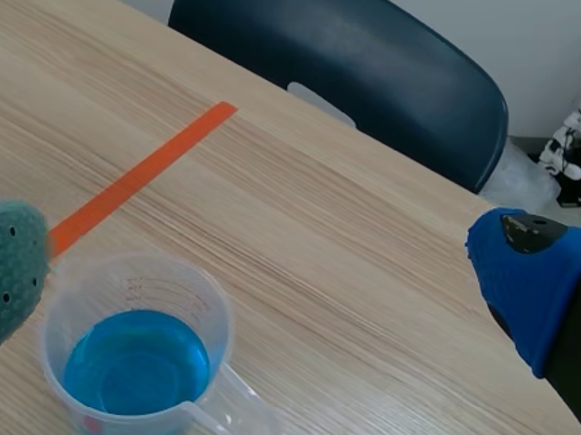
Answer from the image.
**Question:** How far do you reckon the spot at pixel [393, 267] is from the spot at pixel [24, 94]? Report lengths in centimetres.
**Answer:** 35.9 centimetres

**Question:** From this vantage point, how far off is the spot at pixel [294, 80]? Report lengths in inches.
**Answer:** 24.4 inches

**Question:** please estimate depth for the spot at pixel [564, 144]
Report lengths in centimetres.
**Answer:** 160.5 centimetres

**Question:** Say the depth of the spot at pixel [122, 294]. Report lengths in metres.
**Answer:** 0.306 metres

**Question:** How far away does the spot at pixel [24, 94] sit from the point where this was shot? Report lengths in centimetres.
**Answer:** 47.0 centimetres

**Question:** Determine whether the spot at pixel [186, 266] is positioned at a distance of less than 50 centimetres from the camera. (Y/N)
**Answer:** Y

